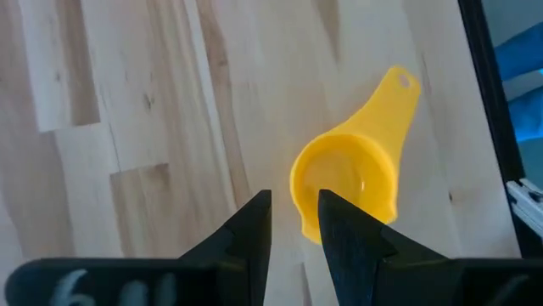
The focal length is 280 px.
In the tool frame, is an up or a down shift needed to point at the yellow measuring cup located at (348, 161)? Down.
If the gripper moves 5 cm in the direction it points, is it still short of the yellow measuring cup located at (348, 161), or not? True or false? True.
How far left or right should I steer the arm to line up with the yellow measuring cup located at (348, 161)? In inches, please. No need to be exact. Right 2 in.
